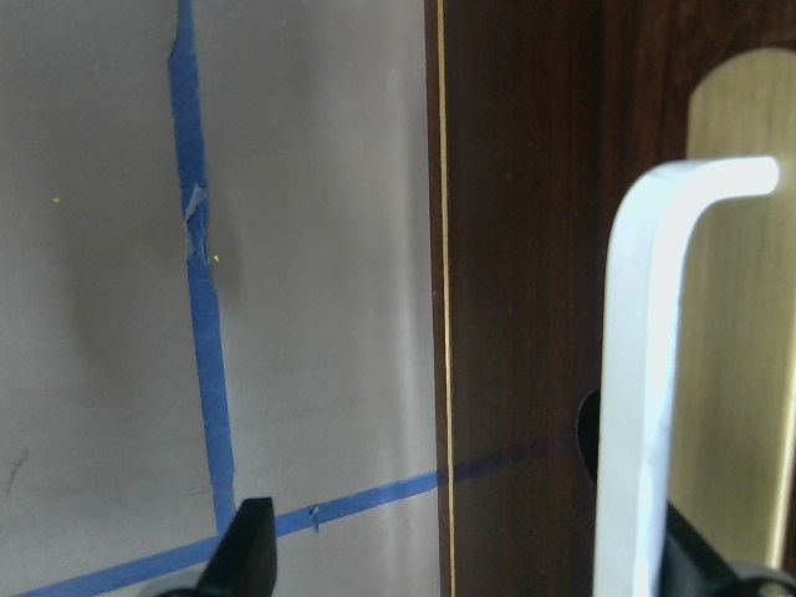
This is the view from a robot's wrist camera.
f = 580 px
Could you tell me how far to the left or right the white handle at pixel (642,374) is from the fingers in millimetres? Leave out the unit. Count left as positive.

-36

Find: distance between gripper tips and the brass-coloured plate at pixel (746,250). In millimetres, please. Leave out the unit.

100

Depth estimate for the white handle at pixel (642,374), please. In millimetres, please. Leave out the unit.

116

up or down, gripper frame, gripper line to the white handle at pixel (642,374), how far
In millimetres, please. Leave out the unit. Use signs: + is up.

47

